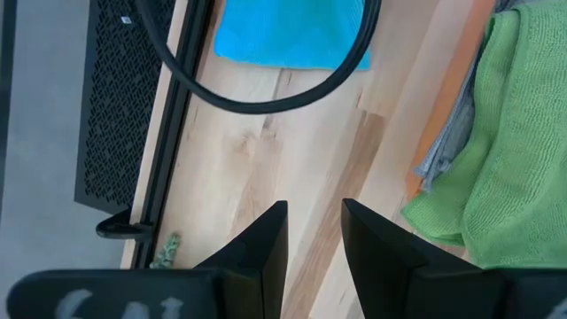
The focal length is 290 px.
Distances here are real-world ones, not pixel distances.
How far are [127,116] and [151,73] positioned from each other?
12.2 cm

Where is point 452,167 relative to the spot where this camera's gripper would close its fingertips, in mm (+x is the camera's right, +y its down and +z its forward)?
(136, -15, 142)

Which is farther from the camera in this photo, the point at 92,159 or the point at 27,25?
the point at 27,25

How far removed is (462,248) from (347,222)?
29.3 cm

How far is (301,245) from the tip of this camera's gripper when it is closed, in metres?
0.260

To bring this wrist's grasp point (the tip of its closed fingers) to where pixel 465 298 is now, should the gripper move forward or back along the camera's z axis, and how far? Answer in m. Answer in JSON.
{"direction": "back", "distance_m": 0.068}

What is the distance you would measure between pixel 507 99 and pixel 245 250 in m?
0.236

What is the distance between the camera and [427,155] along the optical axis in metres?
0.243

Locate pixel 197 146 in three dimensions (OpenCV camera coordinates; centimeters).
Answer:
(-11.0, -2.0, 35.6)

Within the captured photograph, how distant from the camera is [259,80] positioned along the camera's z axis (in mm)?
327

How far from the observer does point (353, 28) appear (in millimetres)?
284

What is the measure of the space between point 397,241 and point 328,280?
12.40 inches

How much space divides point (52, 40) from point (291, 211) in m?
1.574

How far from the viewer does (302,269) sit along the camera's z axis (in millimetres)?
361

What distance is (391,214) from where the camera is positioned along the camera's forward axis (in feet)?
1.073

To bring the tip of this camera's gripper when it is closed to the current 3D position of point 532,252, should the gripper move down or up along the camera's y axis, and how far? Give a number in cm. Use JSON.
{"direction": "down", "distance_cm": 4.9}

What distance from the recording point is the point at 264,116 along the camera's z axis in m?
0.333

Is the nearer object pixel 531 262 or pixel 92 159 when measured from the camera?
pixel 531 262

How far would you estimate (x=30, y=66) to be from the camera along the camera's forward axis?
1.358 meters

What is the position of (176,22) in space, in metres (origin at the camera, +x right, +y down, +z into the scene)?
(-0.124, -0.158, 0.322)

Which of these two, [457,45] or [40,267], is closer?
[457,45]

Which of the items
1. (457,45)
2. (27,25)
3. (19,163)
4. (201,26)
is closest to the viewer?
(457,45)

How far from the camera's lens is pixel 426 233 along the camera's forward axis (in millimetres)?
245

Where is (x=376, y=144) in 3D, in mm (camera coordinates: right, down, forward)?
(99, -19, 316)

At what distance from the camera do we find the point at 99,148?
698 mm

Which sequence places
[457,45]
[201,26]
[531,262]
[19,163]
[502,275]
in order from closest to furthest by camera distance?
1. [502,275]
2. [531,262]
3. [457,45]
4. [201,26]
5. [19,163]

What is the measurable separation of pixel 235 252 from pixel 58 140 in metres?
1.757
